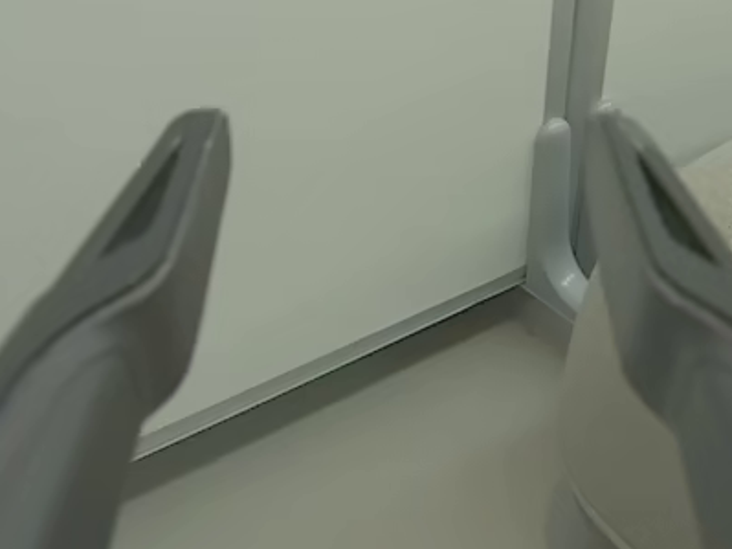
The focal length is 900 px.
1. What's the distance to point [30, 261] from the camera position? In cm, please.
59.9cm
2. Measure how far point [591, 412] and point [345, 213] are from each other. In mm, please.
254mm
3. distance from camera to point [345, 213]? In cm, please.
73.9cm
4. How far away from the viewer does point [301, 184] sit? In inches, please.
27.4in
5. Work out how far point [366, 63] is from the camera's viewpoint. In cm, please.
67.1cm
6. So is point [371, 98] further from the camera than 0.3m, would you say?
Yes
